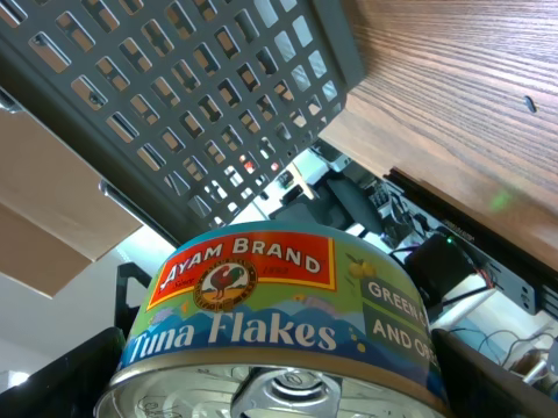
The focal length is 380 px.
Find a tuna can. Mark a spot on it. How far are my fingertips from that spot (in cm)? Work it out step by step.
Where the fingertips would meet: at (274, 346), depth ≈ 9.5 cm
Tuna can: at (280, 331), depth ≈ 6.6 cm
Ahead = object depth − fingertip depth = 6.6 − 9.5 = -2.9 cm
Right of the fingertips ≈ 0.1 cm
Down from the fingertips ≈ -1.3 cm
Distance = √(ahead² + right² + down²) = √((-2.9)² + 0.1² + (-1.3)²) = 3.2 cm
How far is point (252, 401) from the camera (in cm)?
7.9
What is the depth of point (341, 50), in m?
0.38
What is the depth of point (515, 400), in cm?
6.0
